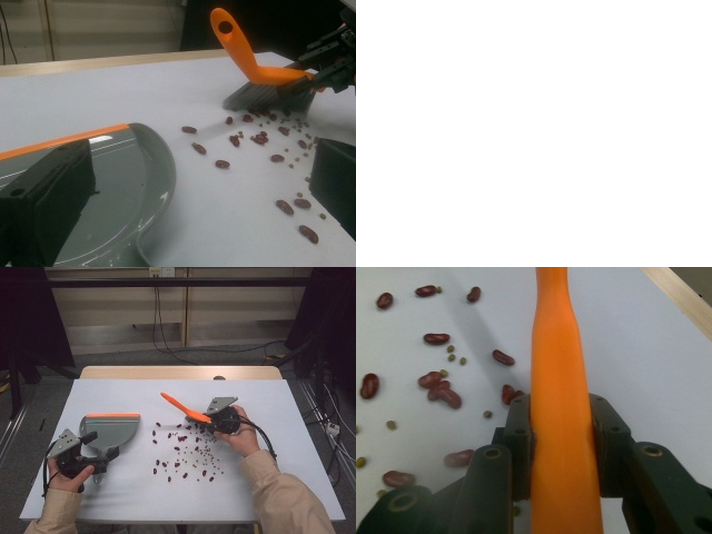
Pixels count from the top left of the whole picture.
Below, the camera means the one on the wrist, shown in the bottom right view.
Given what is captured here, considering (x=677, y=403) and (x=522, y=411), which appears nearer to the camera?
(x=522, y=411)

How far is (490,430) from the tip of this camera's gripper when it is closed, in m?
0.05

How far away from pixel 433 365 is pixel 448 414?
0.122 feet

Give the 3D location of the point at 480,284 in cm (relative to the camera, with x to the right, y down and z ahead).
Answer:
(-4.6, -10.0, 20.7)

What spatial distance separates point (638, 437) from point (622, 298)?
0.501 feet

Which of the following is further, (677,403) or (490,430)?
(677,403)

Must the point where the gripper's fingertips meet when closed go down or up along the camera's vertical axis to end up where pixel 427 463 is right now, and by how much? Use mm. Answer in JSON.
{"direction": "down", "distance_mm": 27}

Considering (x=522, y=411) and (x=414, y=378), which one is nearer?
(x=522, y=411)

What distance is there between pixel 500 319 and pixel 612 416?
0.14m

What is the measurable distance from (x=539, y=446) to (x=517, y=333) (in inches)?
5.04

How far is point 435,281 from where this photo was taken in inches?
7.72

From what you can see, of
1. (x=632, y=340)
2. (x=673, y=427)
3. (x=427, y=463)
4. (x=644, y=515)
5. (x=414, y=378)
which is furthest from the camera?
(x=632, y=340)

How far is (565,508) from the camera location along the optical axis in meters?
0.07

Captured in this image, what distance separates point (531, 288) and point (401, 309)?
0.363ft

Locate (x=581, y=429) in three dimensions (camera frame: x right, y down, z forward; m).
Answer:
(0.016, 0.010, 0.082)

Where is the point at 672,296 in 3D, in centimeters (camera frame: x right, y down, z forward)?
(17.6, -13.2, 30.4)

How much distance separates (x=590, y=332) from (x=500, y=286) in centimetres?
8.9

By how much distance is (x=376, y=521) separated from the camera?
5.1cm

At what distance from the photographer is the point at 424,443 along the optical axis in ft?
0.44

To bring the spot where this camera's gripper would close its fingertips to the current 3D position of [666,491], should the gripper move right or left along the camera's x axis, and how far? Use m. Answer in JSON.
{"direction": "right", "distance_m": 0.020}

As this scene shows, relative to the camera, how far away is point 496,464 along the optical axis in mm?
65

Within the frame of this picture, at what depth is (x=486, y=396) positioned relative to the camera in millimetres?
156

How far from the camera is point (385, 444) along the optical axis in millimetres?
128

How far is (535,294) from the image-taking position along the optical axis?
21.7 centimetres

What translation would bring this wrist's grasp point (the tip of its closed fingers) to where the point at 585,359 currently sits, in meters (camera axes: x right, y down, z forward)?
(0.032, -0.039, 0.080)

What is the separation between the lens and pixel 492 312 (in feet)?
0.64

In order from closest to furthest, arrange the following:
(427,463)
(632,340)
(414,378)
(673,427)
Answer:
1. (427,463)
2. (414,378)
3. (673,427)
4. (632,340)
